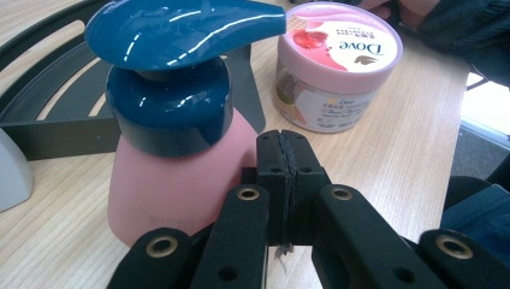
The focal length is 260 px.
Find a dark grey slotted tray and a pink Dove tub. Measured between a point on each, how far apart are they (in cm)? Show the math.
Dark grey slotted tray: pixel (71, 134), depth ≈ 18.5 cm
Pink Dove tub: pixel (338, 45), depth ≈ 19.6 cm
Difference in the image plane ≈ 20.5 cm
Depth difference = 19.6 - 18.5 = 1.1 cm
Distance = √(difference in the image plane² + depth difference²) = √(20.5² + 1.1²) = 20.5 cm
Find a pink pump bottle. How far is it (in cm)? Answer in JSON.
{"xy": [154, 190], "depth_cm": 9.3}
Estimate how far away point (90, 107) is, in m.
0.23
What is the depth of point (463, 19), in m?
0.29
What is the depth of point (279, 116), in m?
0.24
